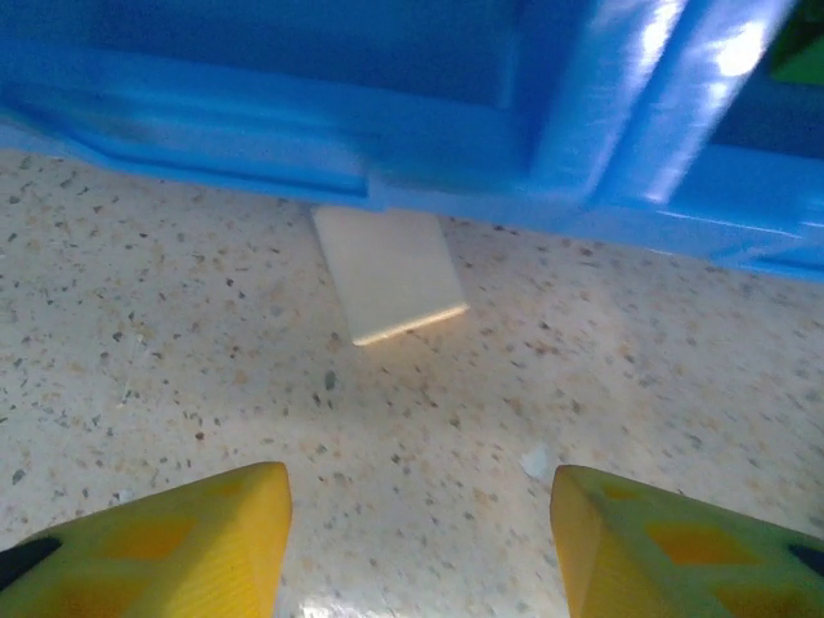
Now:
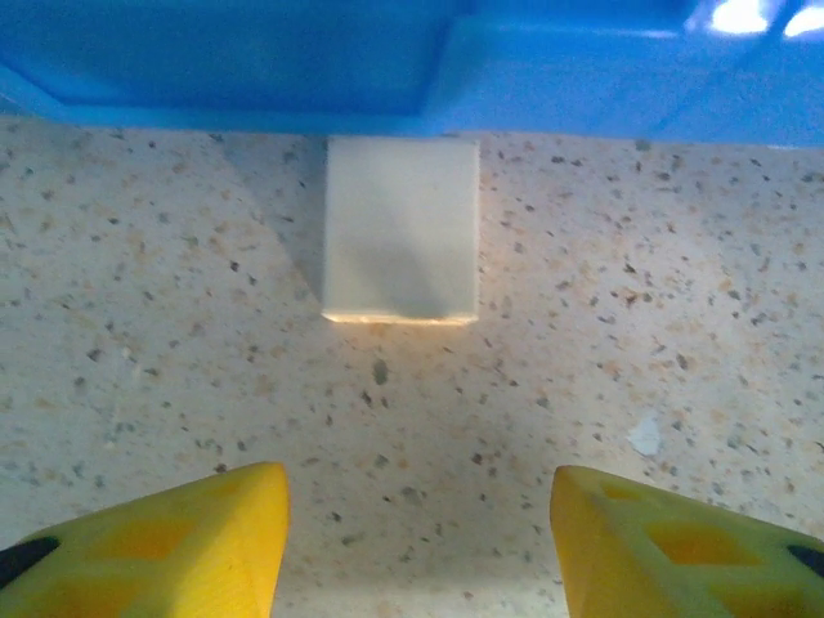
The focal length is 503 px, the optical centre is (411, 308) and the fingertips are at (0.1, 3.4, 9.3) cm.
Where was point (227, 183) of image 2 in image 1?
[232, 216]
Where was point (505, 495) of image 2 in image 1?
[413, 490]
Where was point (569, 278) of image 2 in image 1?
[492, 327]
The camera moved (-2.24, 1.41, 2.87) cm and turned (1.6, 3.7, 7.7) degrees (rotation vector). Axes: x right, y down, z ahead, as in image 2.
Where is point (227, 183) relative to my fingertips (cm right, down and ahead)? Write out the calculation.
Same point in image 1: (232, 216)
Lens distortion: small
Without the rotation = (232, 216) rotated by (-1.6, -3.7, -7.7) degrees = (185, 256)
Disparity in y = 256 - 183 = 73 px
Pixels from centre = 256 - 308 = -52 px
Depth = (focal length * move down - pixels from centre * move ahead) / disparity = (503 * 1.41 - (-52) * 2.87) / 73 = (709.23 - (-149.24)) / 73 = 858.47 / 73 = 11.8 cm
Right of the camera = (x - centre x) * depth / focal length = (227 - 411) * 11.8 / 503 = -4.3 cm
Down from the camera = (y - centre y) * depth / focal length = (183 - 308) * 11.8 / 503 = -2.9 cm
Offset = (right, down, depth) - fingertips = (-4.3, -2.9, 11.8) - (0.1, 3.4, 9.3) = (-4.4, -6.3, 2.5) cm
Between the fingers? no
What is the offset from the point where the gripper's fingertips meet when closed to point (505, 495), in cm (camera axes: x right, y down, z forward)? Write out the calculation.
Same point in image 1: (413, 490)
Lens distortion: small
Without the rotation = (413, 490) rotated by (-1.6, -3.7, -7.7) degrees = (406, 506)
Disparity in x = 406 - 505 = -99 px
Pixels from centre = 406 - 411 = -5 px
Depth = (focal length * move right - pixels from centre * move ahead) / disparity = (503 * (-2.24) - (-5) * 2.87) / (-99) = (-1126.72 - (-14.35)) / (-99) = -1112.37 / (-99) = 11.2 cm
Right of the camera = (x - centre x) * depth / focal length = (505 - 411) * 11.2 / 503 = 2.1 cm
Down from the camera = (y - centre y) * depth / focal length = (495 - 308) * 11.2 / 503 = 4.2 cm
Offset = (right, down, depth) - fingertips = (2.1, 4.2, 11.2) - (0.1, 3.4, 9.3) = (2.0, 0.8, 1.9) cm
Between the fingers? maybe
